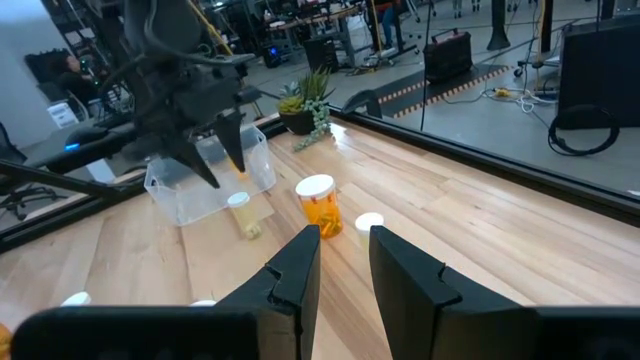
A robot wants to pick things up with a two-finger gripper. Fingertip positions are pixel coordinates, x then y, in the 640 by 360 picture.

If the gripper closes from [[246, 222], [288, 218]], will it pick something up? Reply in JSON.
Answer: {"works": false, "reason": "misses"}

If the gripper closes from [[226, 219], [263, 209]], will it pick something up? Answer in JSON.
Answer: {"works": true}

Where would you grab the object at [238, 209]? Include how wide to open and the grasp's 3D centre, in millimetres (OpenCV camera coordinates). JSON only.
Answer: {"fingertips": [[228, 220], [259, 213]], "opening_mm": 47, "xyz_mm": [-104, 48, 453]}

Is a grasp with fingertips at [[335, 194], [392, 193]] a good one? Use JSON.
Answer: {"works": false, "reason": "finger_hits_object"}

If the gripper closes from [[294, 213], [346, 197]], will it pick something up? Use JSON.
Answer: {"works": true}

